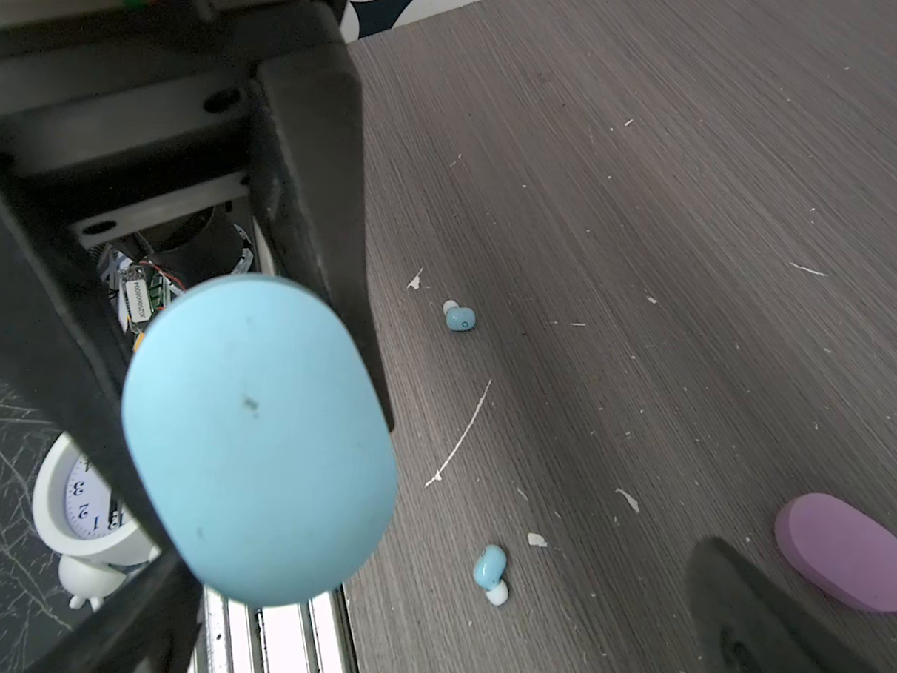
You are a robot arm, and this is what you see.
> sideways + vertical offset from gripper axis to the pale blue charging case @ (252, 412)
Give it in centimeters.
left: 3.8cm; up: 2.7cm
> What is the projected distance from the fingertips to the pale blue charging case @ (252, 412) along the approach direction (centimeters)?
roughly 0.9cm
